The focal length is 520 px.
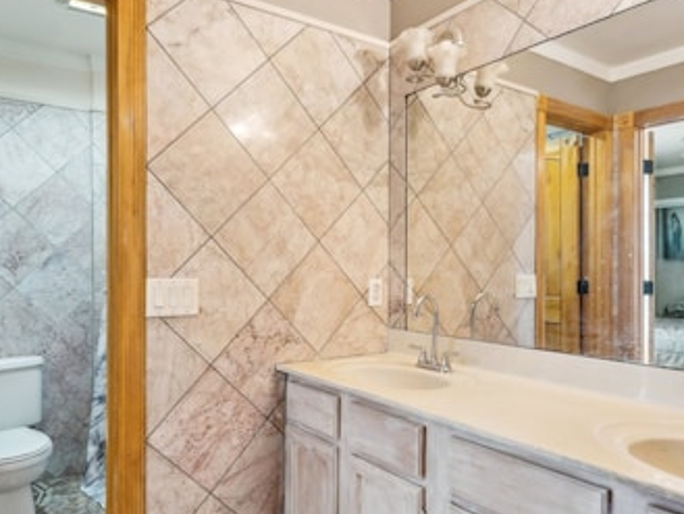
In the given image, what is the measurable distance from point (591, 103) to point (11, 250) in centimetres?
302

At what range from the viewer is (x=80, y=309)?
317 centimetres

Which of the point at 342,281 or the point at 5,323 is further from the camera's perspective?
the point at 5,323

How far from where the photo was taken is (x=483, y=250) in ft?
6.68

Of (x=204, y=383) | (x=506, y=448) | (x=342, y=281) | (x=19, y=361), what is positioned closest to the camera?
(x=506, y=448)

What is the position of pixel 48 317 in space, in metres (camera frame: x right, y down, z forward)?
(-1.75, 0.37, 3.06)

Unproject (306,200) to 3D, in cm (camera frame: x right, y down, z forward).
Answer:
(-14, -22, 206)

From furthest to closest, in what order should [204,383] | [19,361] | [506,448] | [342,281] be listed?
1. [19,361]
2. [342,281]
3. [204,383]
4. [506,448]

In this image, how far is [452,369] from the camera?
1.95m

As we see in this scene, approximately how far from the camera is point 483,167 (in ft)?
6.73

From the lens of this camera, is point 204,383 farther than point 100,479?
No

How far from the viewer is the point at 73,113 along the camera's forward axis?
125 inches

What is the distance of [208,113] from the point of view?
1832 millimetres

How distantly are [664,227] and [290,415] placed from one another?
1373 mm

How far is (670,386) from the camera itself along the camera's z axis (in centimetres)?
144

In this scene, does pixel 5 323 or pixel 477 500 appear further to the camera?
pixel 5 323

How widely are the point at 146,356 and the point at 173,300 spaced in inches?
8.0

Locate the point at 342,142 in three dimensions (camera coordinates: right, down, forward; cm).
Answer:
(0, -47, 217)

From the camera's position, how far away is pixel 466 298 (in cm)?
206

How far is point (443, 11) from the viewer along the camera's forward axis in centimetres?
212

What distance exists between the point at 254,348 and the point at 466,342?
0.82 m

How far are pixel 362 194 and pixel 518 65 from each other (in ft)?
2.51

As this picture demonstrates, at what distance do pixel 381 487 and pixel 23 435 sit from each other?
2011 mm
